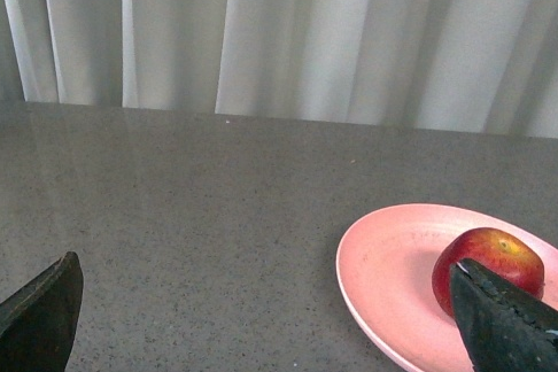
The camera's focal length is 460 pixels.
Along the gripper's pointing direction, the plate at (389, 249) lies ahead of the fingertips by 28.7 cm.
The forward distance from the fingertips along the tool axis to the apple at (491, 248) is 20.7 cm.
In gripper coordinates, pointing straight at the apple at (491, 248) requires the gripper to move down.
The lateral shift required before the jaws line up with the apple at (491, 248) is 20.8 cm to the right.
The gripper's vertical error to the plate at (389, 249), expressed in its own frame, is 22.8 cm down.
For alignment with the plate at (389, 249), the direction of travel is right.
